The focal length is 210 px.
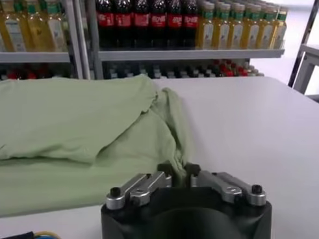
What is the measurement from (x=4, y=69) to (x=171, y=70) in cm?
83.5

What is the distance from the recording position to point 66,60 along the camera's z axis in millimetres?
901

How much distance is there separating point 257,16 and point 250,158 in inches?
36.59

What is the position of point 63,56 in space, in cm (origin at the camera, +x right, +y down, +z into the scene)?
(-38.9, -25.4, 88.9)

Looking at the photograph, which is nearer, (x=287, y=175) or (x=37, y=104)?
(x=287, y=175)

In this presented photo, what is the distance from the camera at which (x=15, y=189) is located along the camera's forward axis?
0.200m

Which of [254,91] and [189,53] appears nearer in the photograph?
[254,91]

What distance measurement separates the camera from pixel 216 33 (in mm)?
951

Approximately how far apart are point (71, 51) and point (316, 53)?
94.5cm

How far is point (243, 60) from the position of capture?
125.2cm

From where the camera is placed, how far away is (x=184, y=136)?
252 millimetres

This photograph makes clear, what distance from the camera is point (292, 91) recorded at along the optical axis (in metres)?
0.404

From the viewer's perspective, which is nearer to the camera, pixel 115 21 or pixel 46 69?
pixel 115 21

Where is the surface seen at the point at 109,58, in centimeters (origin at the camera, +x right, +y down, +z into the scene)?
(-21.0, -26.0, 91.8)

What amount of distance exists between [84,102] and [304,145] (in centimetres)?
32.5

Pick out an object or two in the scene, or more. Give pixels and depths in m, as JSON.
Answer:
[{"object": "cloth", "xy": [61, 130], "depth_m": 0.279}]

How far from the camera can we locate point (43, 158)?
24.0cm

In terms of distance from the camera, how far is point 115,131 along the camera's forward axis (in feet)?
0.900
